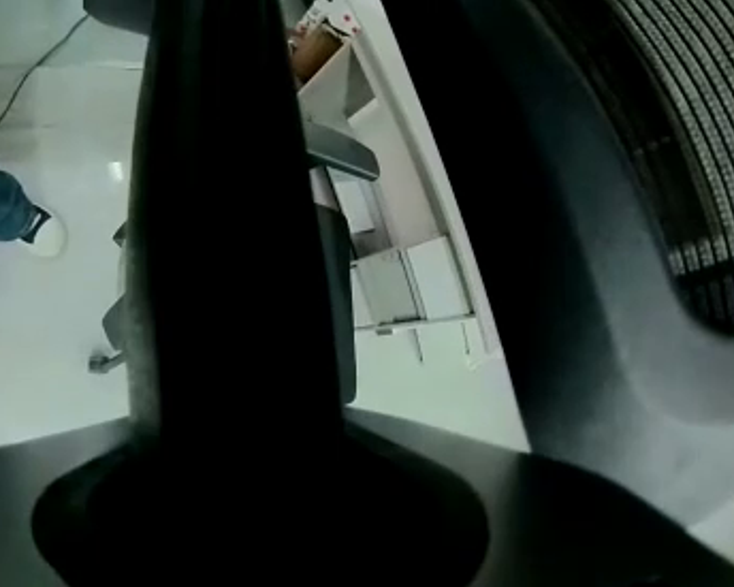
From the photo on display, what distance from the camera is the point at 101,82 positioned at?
59.6cm

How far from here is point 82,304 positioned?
0.70 m

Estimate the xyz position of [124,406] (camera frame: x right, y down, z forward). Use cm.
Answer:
(-68.4, 36.8, 76.1)

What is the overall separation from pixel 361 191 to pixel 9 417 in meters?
1.38

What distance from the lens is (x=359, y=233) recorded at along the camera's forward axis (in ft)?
3.89

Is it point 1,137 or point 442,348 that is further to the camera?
point 442,348

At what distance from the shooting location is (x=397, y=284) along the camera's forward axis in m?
0.96

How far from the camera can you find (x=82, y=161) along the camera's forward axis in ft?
2.33

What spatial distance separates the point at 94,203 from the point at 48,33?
22.08 inches

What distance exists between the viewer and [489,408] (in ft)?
7.50

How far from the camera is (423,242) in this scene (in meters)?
0.88

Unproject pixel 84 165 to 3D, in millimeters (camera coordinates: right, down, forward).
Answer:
(-894, -409, 719)

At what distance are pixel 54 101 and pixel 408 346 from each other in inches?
70.86

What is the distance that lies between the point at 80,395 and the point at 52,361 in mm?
130

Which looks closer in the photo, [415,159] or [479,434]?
[415,159]

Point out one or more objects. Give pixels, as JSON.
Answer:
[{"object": "mesh", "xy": [724, 30]}]

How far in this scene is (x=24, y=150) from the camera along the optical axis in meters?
0.56

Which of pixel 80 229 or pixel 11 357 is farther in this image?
pixel 80 229
